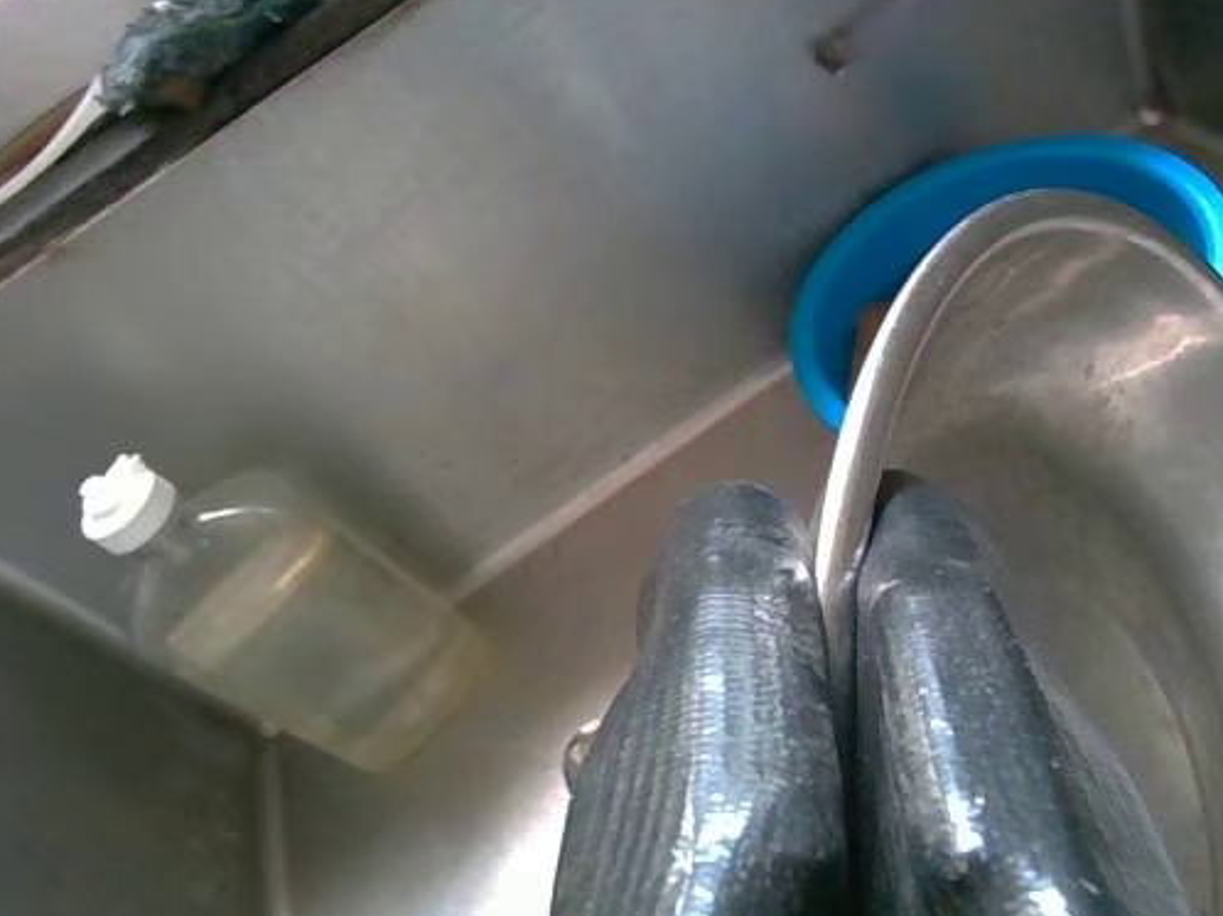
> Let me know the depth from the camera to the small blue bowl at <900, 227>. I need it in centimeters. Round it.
41cm
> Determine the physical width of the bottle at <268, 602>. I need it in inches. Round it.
3in
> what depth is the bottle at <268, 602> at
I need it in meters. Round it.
0.35m
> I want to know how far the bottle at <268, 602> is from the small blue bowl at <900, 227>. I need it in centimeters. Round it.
29cm
